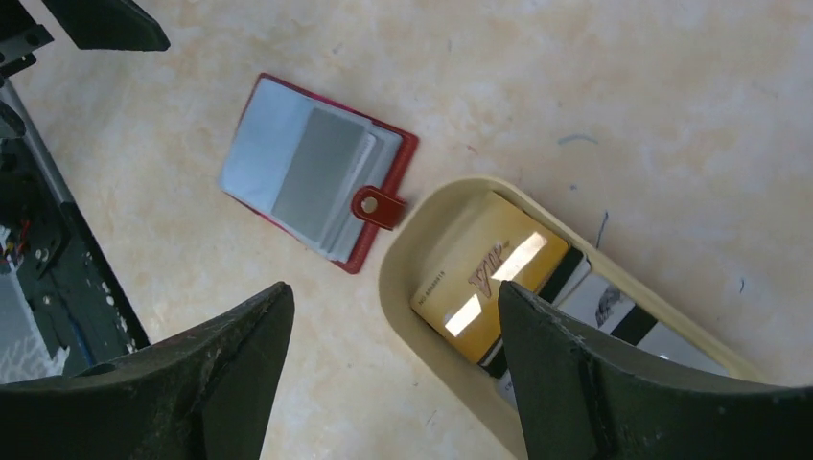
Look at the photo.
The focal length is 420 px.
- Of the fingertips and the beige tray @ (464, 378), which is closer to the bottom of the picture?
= The beige tray @ (464, 378).
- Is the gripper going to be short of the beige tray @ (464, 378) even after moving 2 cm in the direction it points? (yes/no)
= No.
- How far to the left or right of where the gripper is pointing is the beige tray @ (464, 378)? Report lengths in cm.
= right: 3.6
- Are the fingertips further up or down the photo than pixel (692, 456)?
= Up.
